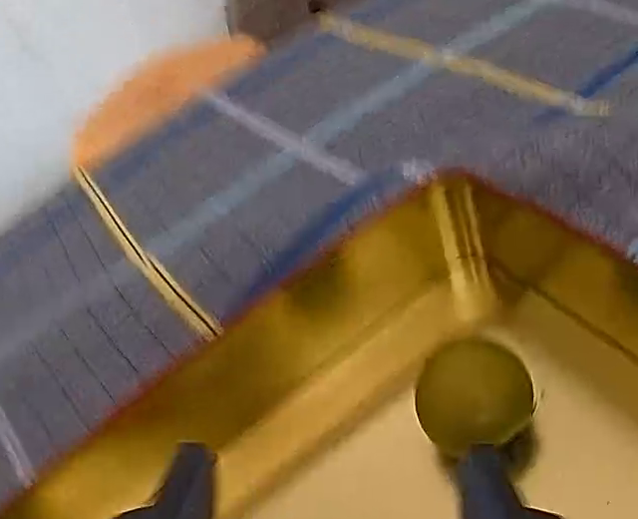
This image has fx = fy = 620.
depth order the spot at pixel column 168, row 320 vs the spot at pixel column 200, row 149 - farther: the spot at pixel column 200, row 149
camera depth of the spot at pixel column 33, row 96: 55.9 inches
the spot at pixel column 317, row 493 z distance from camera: 7.8 inches
